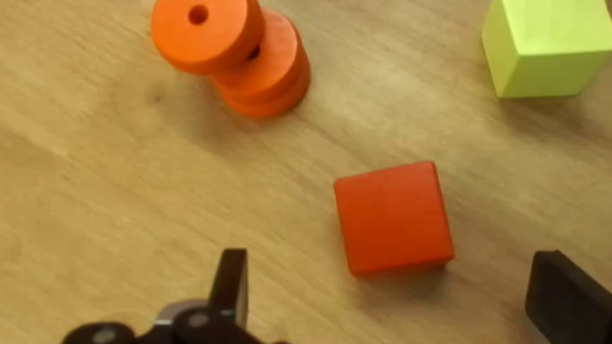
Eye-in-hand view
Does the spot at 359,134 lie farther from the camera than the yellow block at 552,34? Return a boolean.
True
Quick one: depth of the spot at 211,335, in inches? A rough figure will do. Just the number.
4
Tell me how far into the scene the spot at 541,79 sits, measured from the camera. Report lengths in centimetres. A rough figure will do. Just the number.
18
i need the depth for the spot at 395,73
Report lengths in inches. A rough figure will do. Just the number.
8
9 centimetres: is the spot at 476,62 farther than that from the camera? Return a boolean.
True
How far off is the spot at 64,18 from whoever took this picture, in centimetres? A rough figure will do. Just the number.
24
